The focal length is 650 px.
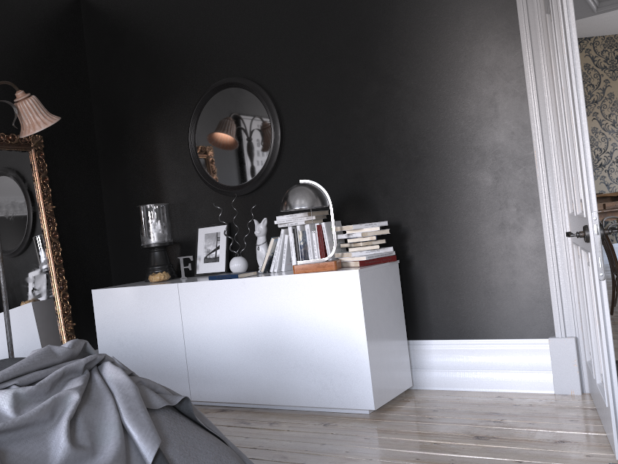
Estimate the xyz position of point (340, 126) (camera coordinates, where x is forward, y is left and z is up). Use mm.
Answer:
(4586, -226, 747)

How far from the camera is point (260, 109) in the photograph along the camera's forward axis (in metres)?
4.92

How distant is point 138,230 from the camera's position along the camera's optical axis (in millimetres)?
5757

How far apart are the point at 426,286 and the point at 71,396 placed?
2522mm

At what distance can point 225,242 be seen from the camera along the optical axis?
5.16 meters

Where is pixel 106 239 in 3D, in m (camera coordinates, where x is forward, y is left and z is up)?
(5.97, 1.84, -0.07)

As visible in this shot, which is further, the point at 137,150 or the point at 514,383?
the point at 137,150

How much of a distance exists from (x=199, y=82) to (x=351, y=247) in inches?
80.6

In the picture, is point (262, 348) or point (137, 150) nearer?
point (262, 348)

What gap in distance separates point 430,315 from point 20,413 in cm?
269

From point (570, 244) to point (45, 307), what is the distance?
3.95 m

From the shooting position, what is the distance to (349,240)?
4.13 meters

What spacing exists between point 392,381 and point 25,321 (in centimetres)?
290

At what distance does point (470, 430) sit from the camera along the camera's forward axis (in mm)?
3394

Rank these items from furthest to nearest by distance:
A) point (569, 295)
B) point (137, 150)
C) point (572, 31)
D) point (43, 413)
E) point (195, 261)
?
point (137, 150) > point (195, 261) > point (569, 295) > point (572, 31) > point (43, 413)

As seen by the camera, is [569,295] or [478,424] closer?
[478,424]

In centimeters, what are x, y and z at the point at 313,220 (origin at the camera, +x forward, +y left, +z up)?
(445, -3, 8)

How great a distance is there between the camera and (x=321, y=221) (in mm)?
4503

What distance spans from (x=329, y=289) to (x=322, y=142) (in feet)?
4.06

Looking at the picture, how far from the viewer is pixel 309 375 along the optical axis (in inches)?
160

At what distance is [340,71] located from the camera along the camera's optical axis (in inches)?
179

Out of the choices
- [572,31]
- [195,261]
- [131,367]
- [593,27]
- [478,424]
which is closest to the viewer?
[572,31]

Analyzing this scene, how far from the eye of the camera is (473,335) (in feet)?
13.6
